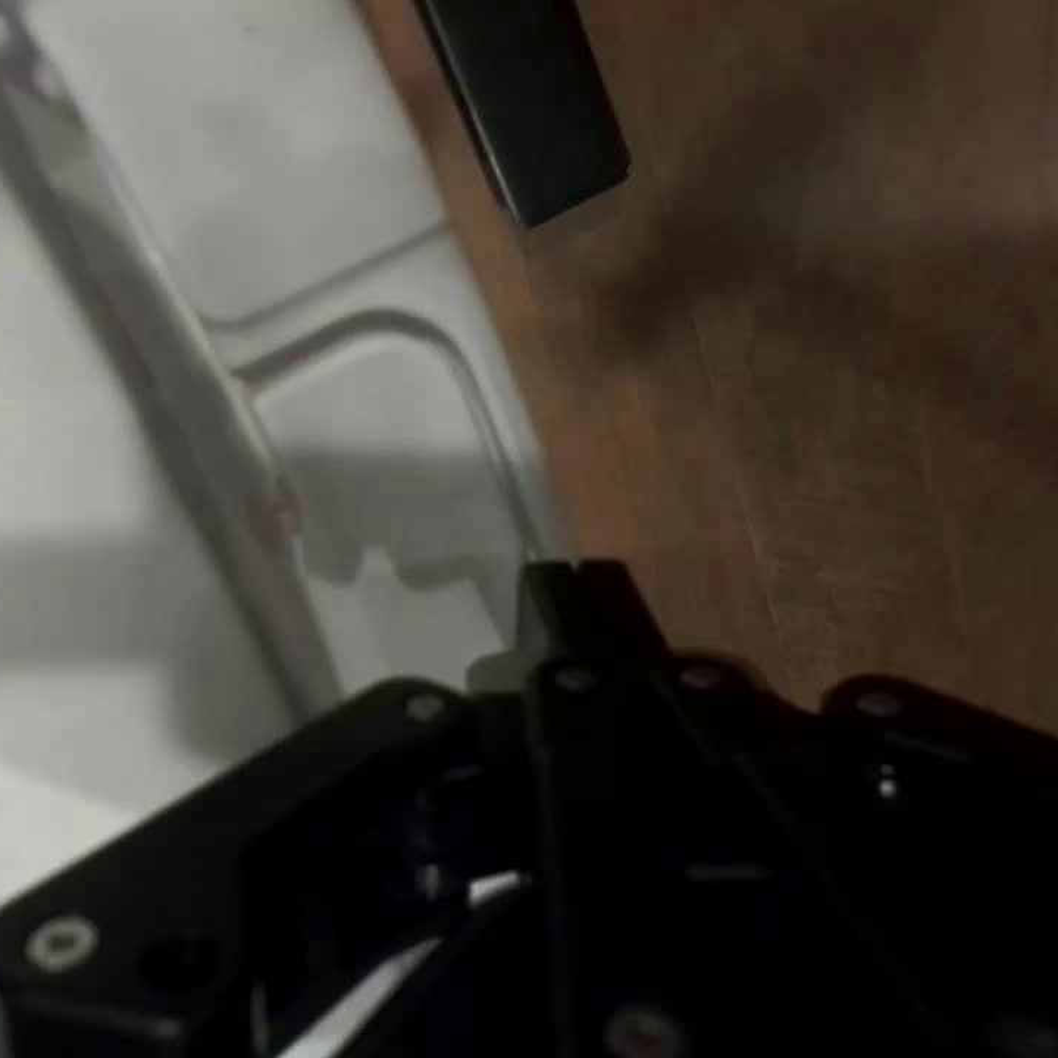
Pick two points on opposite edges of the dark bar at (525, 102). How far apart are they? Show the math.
Actual size ≈ 9.0 cm
Endpoints: (466, 127), (602, 71)
Size in pixels = √((602 - 466)² + (127 - 71)²) = 147 px
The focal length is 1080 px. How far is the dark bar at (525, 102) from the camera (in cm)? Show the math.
Depth = focal length × actual size / size in pixels = 1080 × 9.0 / 147 = 66.1 cm
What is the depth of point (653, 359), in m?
0.802
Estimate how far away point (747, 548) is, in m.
0.860
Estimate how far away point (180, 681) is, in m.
0.166
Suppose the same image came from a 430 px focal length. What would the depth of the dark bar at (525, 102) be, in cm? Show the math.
Depth = focal length × actual size / size in pixels = 430 × 9.0 / 147 = 26.3 cm
